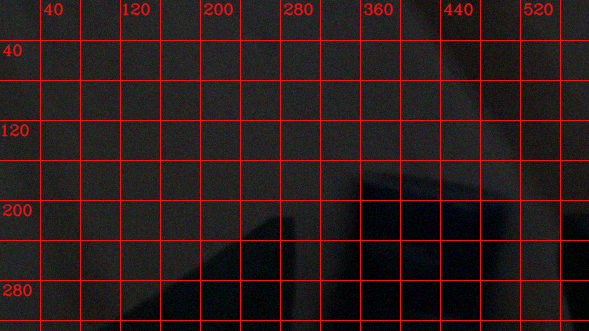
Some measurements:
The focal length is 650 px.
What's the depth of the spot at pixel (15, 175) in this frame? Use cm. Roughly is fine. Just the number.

16

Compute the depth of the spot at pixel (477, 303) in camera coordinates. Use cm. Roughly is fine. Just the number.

12

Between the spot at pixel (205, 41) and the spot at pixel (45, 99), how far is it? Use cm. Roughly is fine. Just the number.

4

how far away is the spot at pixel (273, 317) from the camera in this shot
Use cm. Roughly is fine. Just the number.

9

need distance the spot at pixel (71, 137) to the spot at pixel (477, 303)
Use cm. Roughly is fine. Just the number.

10

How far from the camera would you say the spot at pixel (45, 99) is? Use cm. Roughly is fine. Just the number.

16

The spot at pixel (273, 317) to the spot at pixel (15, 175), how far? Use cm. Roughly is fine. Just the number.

10

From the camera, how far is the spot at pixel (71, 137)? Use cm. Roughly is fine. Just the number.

16

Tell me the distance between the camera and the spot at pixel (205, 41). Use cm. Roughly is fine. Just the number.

15

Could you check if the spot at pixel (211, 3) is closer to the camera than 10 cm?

No

